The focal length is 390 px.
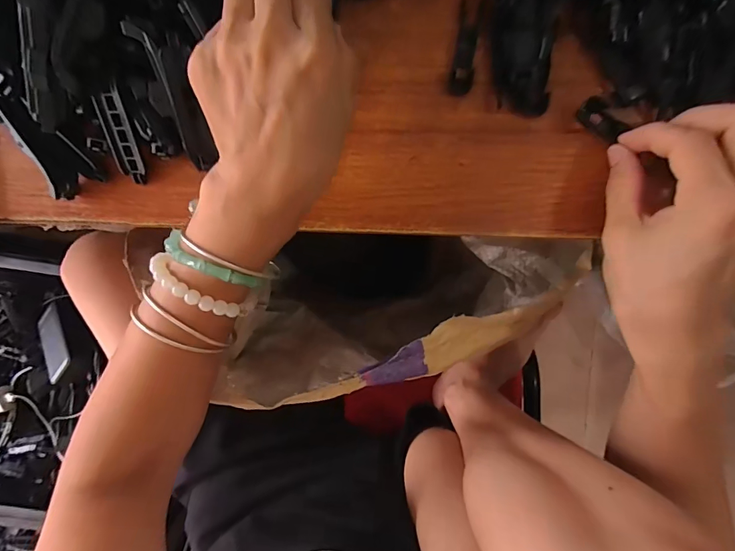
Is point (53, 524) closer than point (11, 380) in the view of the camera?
Yes

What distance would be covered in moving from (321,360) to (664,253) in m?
0.270

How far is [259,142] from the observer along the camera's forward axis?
17.8 centimetres

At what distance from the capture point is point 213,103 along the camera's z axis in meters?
0.178

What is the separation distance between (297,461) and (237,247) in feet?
0.857

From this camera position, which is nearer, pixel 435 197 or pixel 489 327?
pixel 435 197

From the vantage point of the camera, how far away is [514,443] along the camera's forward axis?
0.256m

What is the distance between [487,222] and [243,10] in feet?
0.570

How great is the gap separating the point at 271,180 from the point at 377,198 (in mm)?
83

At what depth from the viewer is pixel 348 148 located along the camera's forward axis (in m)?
0.246

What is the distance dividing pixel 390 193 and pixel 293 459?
0.901ft

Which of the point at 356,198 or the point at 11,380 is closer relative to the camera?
the point at 356,198

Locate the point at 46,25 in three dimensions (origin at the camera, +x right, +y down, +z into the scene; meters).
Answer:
(-0.171, -0.133, 0.205)

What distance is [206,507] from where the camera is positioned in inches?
14.45

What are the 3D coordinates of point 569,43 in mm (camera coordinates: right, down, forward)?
(121, -139, 227)

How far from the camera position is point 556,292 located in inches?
11.44

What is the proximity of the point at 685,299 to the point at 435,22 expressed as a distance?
20.4 cm

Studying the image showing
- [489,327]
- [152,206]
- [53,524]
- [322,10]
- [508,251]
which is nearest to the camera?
[322,10]

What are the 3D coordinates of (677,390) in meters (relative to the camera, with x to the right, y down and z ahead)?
(0.167, 0.062, 0.209)

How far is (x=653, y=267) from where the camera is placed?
18.8 cm

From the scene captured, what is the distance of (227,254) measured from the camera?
20.0 cm

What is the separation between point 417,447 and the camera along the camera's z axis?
0.370 metres

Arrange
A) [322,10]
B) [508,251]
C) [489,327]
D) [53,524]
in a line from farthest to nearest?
[508,251], [489,327], [53,524], [322,10]
